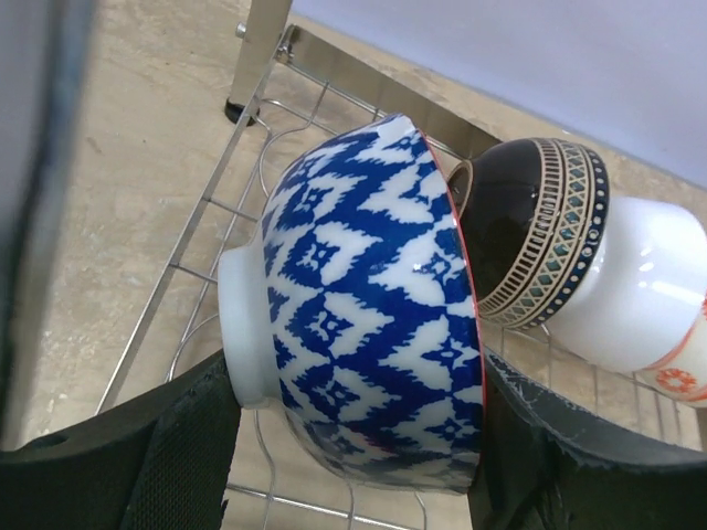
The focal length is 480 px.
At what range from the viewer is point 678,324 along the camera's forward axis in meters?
0.239

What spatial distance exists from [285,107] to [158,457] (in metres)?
0.308

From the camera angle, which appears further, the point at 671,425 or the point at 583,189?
the point at 671,425

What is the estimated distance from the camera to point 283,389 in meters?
0.110

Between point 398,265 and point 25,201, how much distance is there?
24.3 cm

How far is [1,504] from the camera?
0.158 ft

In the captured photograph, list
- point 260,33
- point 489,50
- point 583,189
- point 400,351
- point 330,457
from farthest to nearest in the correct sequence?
point 489,50
point 260,33
point 583,189
point 330,457
point 400,351

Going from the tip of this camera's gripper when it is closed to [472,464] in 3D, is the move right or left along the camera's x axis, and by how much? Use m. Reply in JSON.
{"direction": "right", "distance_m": 0.025}

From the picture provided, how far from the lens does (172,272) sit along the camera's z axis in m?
0.270

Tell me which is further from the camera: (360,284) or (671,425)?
(671,425)

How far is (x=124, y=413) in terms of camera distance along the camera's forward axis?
9.1 cm

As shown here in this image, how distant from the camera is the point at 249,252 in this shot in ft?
0.403

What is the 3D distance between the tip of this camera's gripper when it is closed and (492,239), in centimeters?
11.5

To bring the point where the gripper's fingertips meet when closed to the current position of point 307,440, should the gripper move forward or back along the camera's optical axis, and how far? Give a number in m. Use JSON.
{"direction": "back", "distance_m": 0.033}

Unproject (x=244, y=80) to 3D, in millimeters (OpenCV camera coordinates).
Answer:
(-70, -120, 313)

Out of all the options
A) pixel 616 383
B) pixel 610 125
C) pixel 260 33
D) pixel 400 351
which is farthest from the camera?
pixel 610 125

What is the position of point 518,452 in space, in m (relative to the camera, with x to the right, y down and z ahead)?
(0.030, 0.034, 0.084)

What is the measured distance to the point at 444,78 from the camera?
46.0 cm

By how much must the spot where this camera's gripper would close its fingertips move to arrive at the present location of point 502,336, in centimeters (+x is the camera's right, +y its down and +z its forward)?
(10.8, 2.6, 19.6)

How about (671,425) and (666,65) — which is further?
(666,65)

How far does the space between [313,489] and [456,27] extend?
1.358 ft

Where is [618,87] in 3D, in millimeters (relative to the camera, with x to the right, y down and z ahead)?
(289, -194, 499)

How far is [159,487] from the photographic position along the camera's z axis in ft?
0.269

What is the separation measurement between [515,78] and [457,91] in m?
0.081

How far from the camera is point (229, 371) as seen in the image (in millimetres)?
121

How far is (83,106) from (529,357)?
34.0 cm

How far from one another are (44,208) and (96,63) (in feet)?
0.360
